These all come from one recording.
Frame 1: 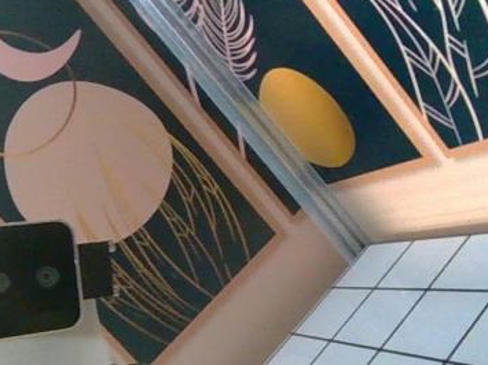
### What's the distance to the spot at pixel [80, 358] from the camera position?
Looks like 19.4 centimetres.

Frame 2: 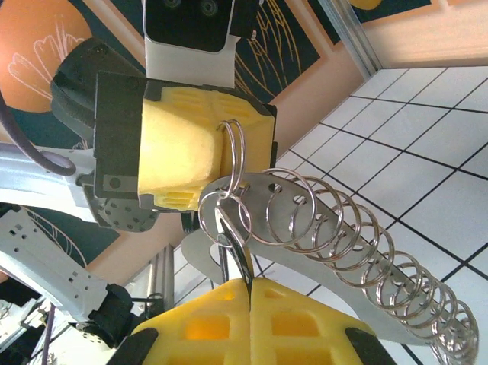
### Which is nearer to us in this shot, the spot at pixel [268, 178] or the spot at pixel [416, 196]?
The closer one is the spot at pixel [268, 178].

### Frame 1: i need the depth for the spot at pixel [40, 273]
The depth is 19.0 centimetres.

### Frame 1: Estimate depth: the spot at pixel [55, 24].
About 81.4 centimetres.

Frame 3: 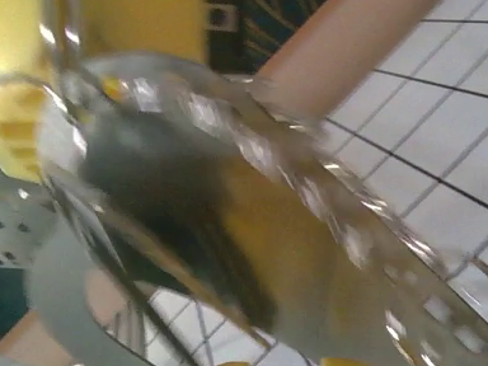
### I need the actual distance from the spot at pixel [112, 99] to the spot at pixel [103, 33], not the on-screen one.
The distance is about 1.1 centimetres.

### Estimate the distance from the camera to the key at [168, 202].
That's 8.5 centimetres.

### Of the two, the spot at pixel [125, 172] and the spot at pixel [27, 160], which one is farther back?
It would be the spot at pixel [27, 160].

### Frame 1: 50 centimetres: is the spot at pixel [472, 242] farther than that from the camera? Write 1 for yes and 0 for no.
1

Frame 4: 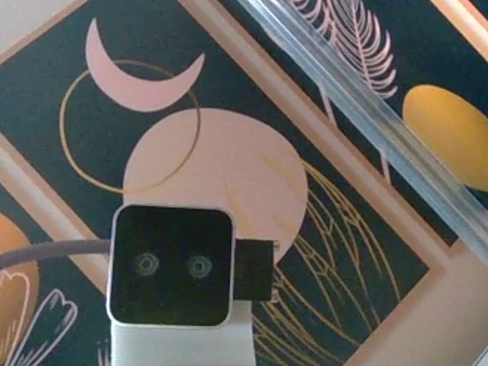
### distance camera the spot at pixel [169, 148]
Looks like 80.8 centimetres.

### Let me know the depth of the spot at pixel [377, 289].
It's about 81.4 centimetres away.

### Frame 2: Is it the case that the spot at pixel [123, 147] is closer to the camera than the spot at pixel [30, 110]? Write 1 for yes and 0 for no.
1

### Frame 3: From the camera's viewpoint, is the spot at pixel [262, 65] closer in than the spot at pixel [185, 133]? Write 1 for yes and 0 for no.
0

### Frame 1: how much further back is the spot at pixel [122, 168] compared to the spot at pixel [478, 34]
It's 24.9 centimetres farther away.

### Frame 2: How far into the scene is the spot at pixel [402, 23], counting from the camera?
That's 61.1 centimetres.

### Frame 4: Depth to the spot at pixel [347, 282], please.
I'd say 81.0 centimetres.

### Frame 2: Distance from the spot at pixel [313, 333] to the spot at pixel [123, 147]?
I get 13.1 centimetres.

